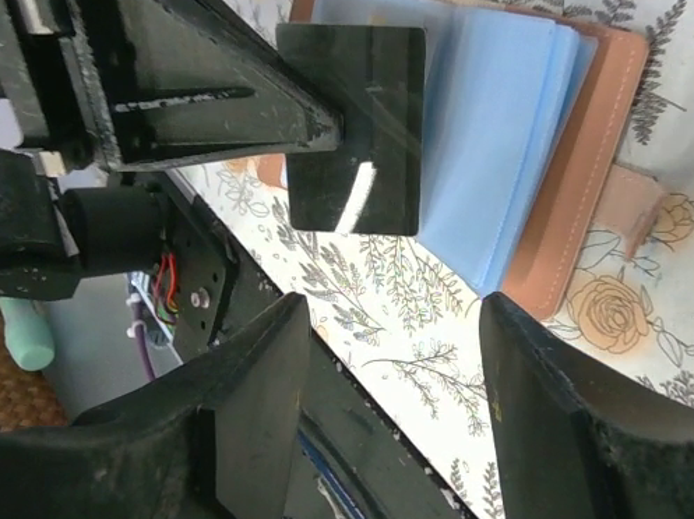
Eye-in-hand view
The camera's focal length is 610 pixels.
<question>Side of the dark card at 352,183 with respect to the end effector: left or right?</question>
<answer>To line up with the dark card at 352,183, the gripper must shift left.</answer>
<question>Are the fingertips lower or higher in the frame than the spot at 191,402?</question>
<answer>The fingertips are higher in the frame.</answer>
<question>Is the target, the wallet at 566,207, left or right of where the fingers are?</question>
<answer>Measured against the claw, the wallet at 566,207 lies right.</answer>
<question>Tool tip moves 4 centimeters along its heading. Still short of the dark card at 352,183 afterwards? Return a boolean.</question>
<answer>true</answer>
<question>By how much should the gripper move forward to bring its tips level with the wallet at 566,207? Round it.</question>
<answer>Looking down the gripper's axis, the fingertips are behind the wallet at 566,207 by 6 centimeters.</answer>
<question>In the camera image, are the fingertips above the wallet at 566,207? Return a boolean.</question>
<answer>False.</answer>
